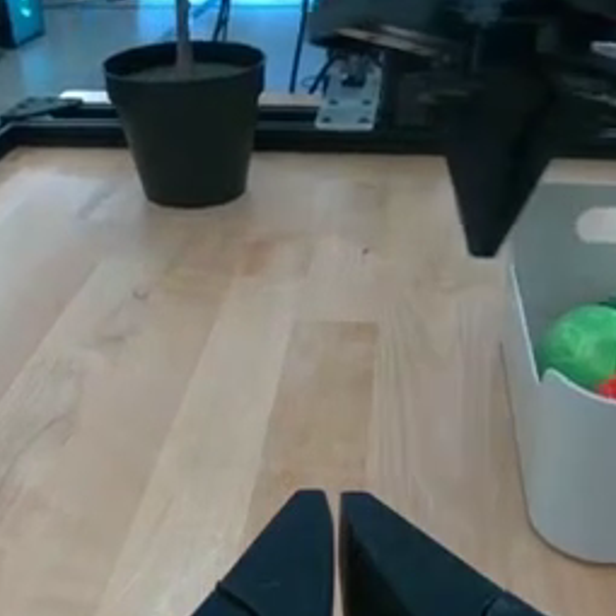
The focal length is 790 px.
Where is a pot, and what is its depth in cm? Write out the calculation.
Pixel: (184, 119)
Opposite edges: (183, 32), (183, 206)
Span in pixels = 206 - 32 = 174 px
Actual span: about 13.0 cm
Distance from the camera = focal length * actual span / span in pixels = 790 * 13.0 / 174 = 59.0 cm
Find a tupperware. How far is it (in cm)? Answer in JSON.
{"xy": [588, 477], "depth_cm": 27.1}
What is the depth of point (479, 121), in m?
0.331
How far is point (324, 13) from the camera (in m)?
0.310
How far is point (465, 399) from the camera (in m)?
0.390
